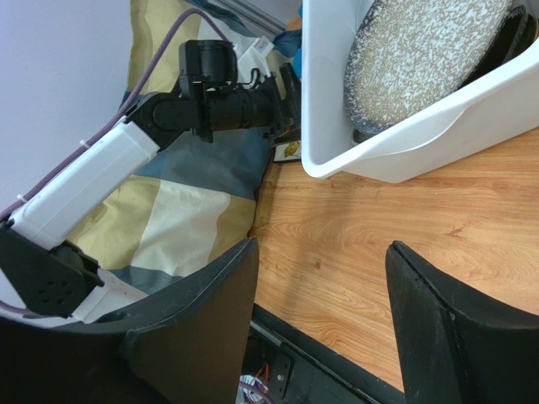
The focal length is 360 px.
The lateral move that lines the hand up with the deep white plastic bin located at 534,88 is 0.182 meters to the right.
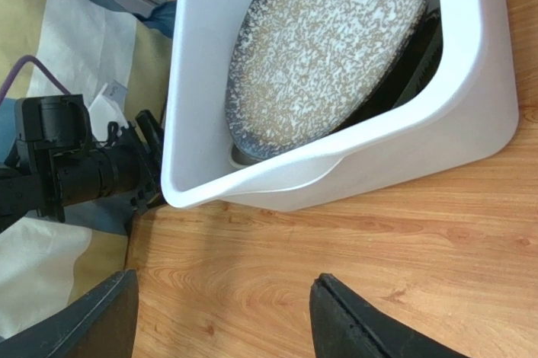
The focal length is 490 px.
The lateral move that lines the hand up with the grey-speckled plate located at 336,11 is 0.101 meters to the right.
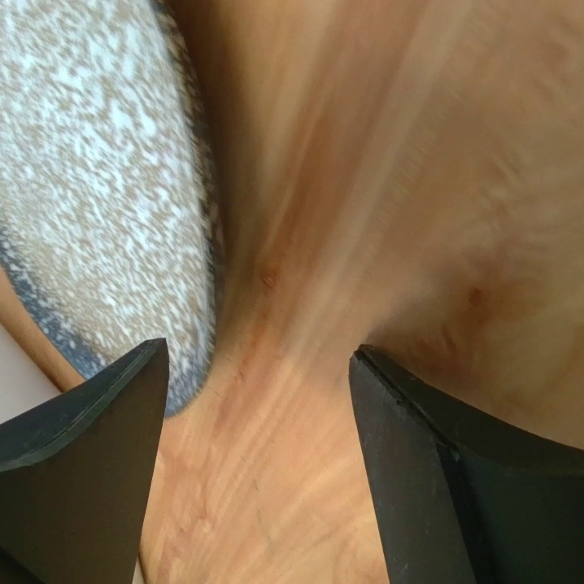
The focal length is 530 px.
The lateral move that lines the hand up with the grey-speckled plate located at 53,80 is 0.085 meters to the left.
